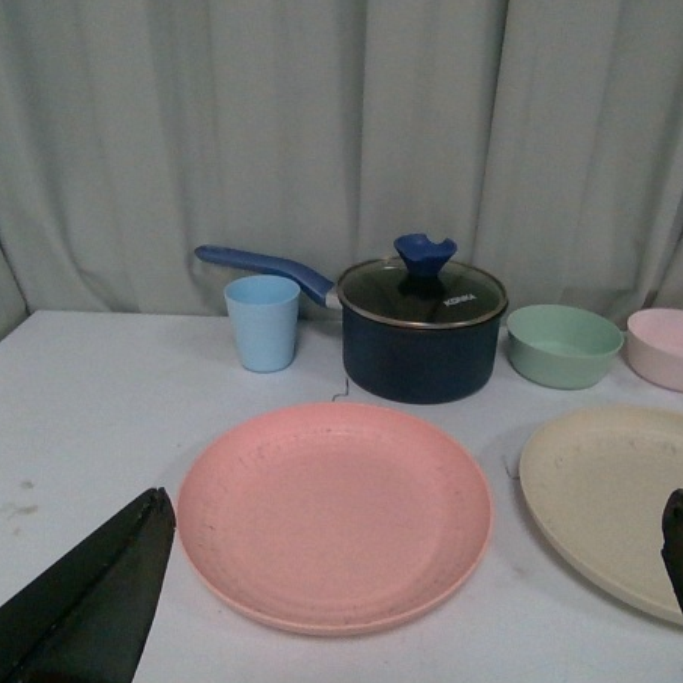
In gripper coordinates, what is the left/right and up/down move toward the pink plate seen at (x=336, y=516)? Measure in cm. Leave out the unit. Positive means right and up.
[-1.9, -25.3]

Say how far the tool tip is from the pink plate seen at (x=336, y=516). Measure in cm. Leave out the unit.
36.2

